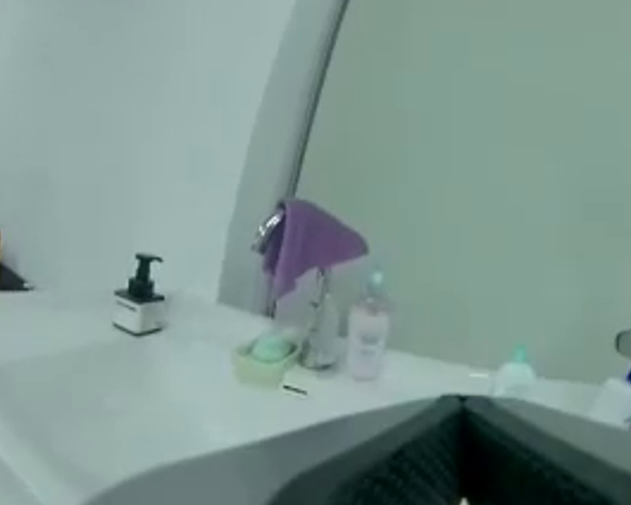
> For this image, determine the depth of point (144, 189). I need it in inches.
35.9 in
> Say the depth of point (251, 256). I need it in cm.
86.4 cm
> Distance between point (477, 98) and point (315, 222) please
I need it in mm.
516 mm
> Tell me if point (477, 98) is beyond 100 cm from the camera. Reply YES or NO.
NO
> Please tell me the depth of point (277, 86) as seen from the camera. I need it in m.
0.798 m
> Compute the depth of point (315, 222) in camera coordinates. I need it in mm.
543 mm
